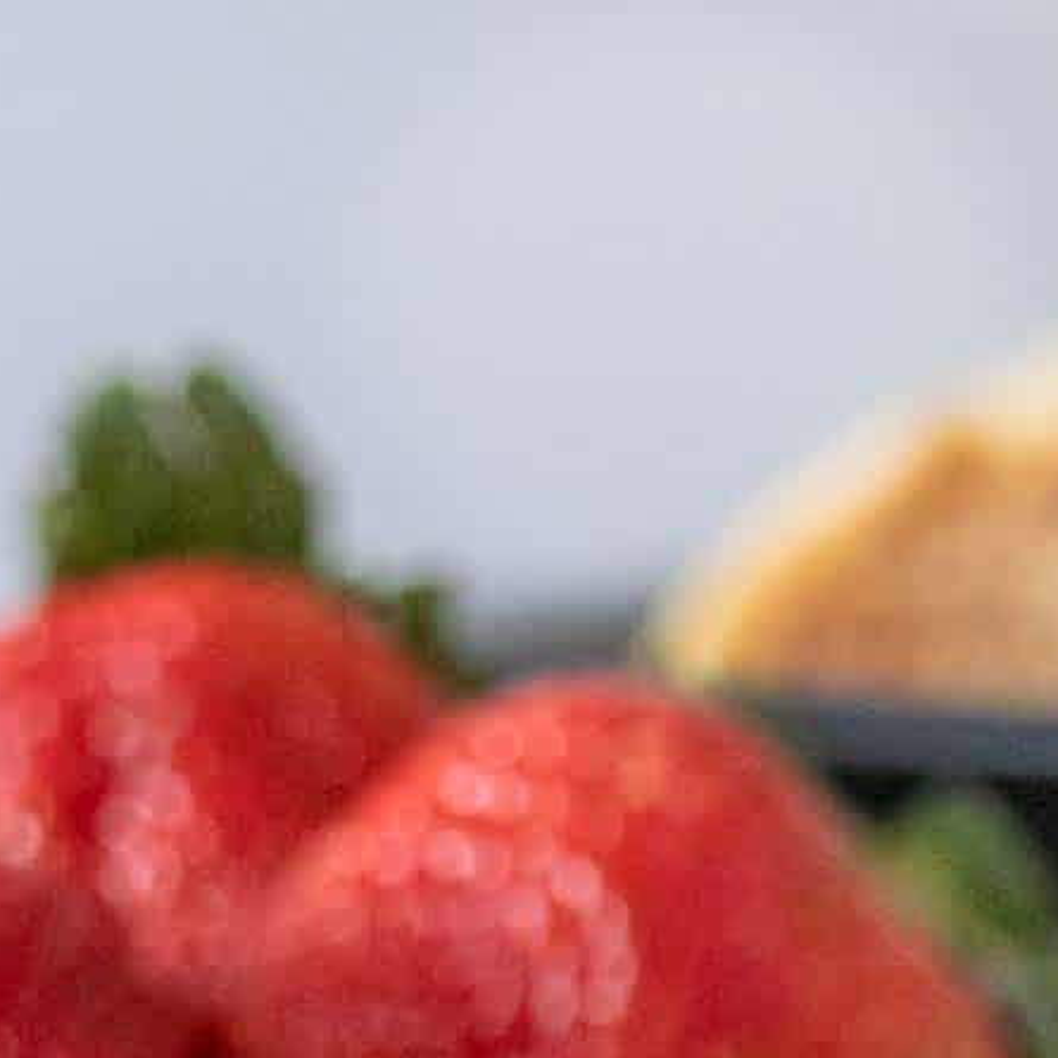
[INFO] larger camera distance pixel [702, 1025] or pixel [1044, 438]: pixel [1044, 438]
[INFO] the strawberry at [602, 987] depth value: 47.1cm
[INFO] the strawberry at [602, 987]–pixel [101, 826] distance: 4.6cm
